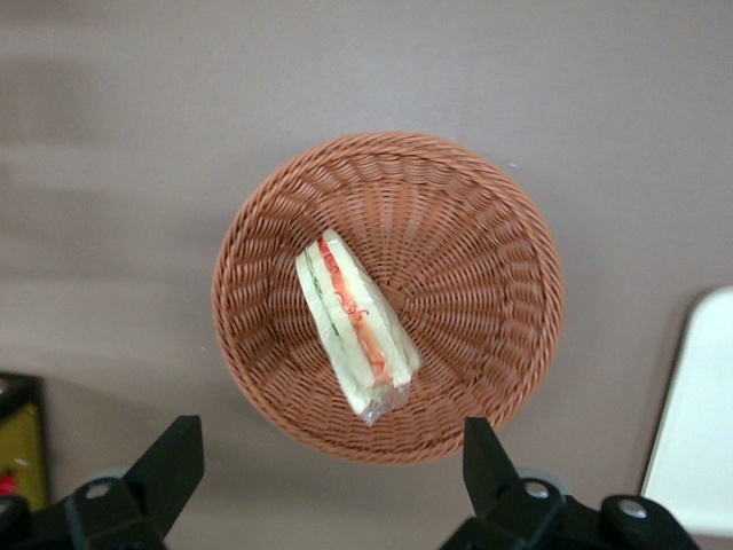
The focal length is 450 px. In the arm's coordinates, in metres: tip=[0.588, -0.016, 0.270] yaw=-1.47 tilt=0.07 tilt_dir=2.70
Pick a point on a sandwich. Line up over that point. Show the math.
Sandwich: at (355, 327)
Where the gripper would land: (361, 295)
Gap right in the picture ≈ -0.004 m
Gap up in the picture ≈ -0.021 m
Picture right, in the arm's axes = (cos(yaw), sin(yaw)) = (cos(-1.47), sin(-1.47)) = (0.101, -0.995)
Picture up, in the arm's axes = (-sin(yaw), cos(yaw)) = (0.995, 0.101)
Move = gap right × picture right + gap up × picture up = -0.004 × (0.101, -0.995) + (-0.021) × (0.995, 0.101) = (-0.021, 0.002) m
New position = tip + move = (0.588, -0.016) + (-0.021, 0.002) = (0.567, -0.014) m
Distance to move = √((-0.021)² + 0.002²) = 0.021 m
Lined up to begin with (within 0.02 m)? 0.021 ≥ 0.02, so no
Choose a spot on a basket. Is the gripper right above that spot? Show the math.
Basket: at (493, 229)
Where the gripper would land: (361, 295)
Gap right in the picture ≈ 0.112 m
Gap up in the picture ≈ 0.044 m
Picture right, in the arm's axes = (cos(yaw), sin(yaw)) = (cos(-1.47), sin(-1.47)) = (0.101, -0.995)
Picture up, in the arm's axes = (-sin(yaw), cos(yaw)) = (0.995, 0.101)
Move = gap right × picture right + gap up × picture up = 0.112 × (0.101, -0.995) + 0.044 × (0.995, 0.101) = (0.055, -0.107) m
New position = tip + move = (0.588, -0.016) + (0.055, -0.107) = (0.643, -0.123) m
Distance to move = √(0.055² + (-0.107)²) = 0.120 m
Lined up (within 0.02 m)? 0.120 ≥ 0.02, so no
